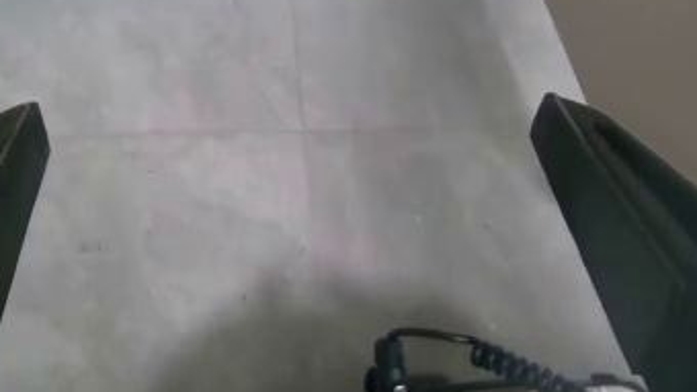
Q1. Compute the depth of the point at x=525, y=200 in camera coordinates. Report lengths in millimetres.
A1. About 773mm from the camera.

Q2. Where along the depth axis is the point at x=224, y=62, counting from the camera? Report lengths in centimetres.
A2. Depth: 72.4cm.

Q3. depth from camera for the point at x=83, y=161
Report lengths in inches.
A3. Roughly 26.3in.

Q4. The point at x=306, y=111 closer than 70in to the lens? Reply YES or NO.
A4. YES

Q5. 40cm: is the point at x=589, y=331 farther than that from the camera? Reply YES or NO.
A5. YES

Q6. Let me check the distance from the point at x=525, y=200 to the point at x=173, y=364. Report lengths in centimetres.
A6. They're about 41.6cm apart.

